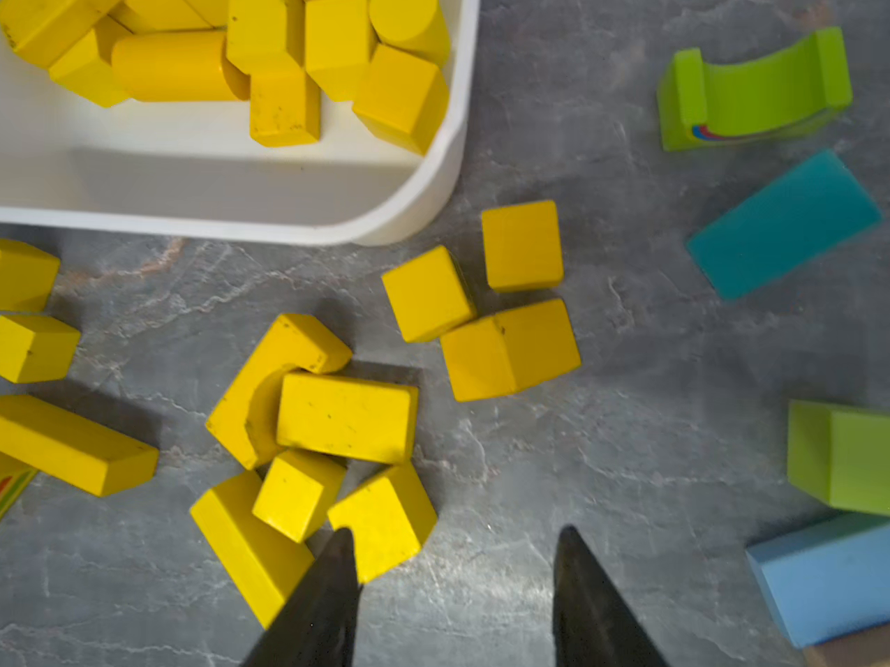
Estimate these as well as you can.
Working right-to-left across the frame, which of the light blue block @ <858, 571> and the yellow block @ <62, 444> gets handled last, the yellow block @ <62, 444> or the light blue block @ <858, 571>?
The yellow block
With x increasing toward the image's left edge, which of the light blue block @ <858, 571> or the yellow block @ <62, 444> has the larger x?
The yellow block
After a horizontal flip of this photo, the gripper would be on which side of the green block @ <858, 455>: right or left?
Right
